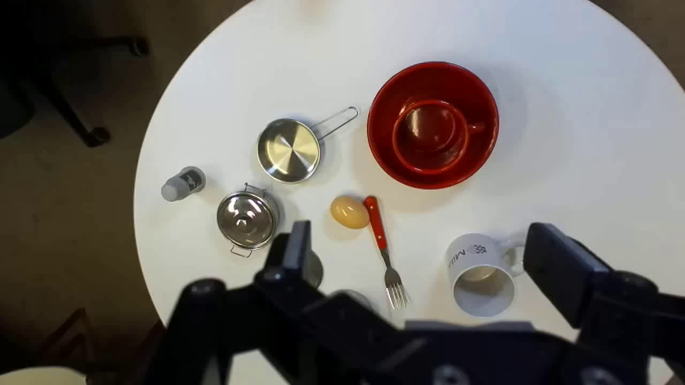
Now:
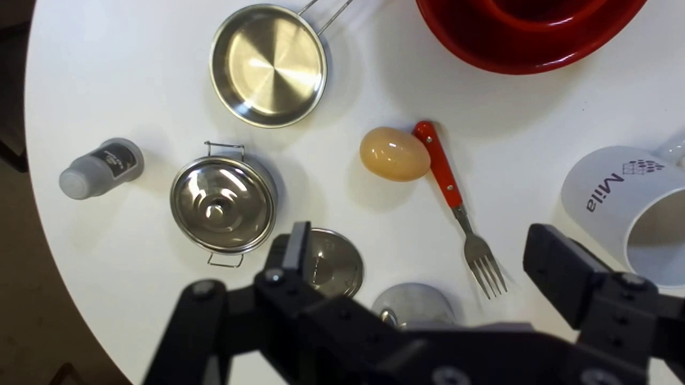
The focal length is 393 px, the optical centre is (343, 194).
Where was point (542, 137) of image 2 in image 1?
[437, 219]
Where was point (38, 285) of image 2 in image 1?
[73, 238]
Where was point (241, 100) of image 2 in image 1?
[271, 165]
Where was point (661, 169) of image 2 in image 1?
[483, 252]
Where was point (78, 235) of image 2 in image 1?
[154, 217]
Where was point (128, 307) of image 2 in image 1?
[172, 268]
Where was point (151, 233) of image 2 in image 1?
[199, 226]
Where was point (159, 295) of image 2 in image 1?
[194, 265]
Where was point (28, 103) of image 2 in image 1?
[147, 137]
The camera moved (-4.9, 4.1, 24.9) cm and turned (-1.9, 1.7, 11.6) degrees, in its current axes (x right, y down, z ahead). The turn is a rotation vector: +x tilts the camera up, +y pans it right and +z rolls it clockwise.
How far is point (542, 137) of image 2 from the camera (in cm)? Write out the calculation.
In image 1: (437, 219)
Lens distortion: small
Corrected for the turn = (437, 219) rotated by (1.9, -1.7, -11.6) degrees = (427, 188)
Shift in x = 427 − 542 = -115 px
Pixels from centre = 427 − 343 = 84 px
Depth = (focal length × move right − pixels from centre × move ahead) ÷ shift = (393 × (-4.9) − 84 × 24.9) ÷ (-115) = (-1925.7 − 2091.6) ÷ (-115) = -4017.3 ÷ (-115) = 34.9 cm
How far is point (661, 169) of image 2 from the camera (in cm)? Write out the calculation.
In image 1: (483, 252)
Lens distortion: small
Corrected for the turn = (483, 252) rotated by (1.9, -1.7, -11.6) degrees = (477, 211)
Shift in x = 477 − 661 = -184 px
Pixels from centre = 477 − 343 = 134 px
Depth = (focal length × move right − pixels from centre × move ahead) ÷ shift = (393 × (-4.9) − 134 × 24.9) ÷ (-184) = (-1925.7 − 3336.6) ÷ (-184) = -5262.3 ÷ (-184) = 28.6 cm
